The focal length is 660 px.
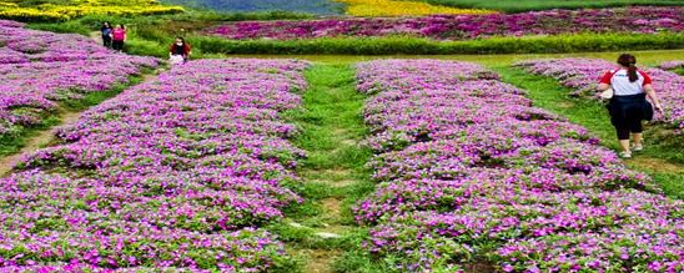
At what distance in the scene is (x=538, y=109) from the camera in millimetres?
21796

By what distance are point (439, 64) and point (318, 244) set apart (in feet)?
78.7

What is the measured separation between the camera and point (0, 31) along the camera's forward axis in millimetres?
49771

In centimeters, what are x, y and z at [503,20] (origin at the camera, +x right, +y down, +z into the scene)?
(1442, -1040, 5873)

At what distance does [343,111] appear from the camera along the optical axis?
2406cm

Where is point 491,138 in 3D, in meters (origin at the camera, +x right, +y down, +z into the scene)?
(3.82, 0.05, 17.00)

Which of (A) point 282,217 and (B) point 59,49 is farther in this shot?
(B) point 59,49

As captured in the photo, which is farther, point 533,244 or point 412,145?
point 412,145

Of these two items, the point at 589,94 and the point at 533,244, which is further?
the point at 589,94

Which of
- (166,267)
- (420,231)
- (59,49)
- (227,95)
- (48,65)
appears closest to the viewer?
(166,267)

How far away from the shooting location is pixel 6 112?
21.5 metres

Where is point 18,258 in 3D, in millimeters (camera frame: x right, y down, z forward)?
(-4917, 1853, 9870)

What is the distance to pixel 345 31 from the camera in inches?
2175

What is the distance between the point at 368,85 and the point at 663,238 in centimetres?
1892

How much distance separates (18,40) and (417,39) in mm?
28758

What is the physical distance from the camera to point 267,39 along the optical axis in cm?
5039

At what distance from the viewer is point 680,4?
75299 mm

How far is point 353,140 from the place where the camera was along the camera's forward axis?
19.7 meters

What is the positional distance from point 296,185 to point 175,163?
318 centimetres

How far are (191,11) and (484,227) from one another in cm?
6661

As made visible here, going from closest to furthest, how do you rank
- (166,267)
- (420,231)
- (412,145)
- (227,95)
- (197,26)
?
(166,267) < (420,231) < (412,145) < (227,95) < (197,26)

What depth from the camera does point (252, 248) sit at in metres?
10.7

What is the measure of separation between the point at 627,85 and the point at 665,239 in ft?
24.1
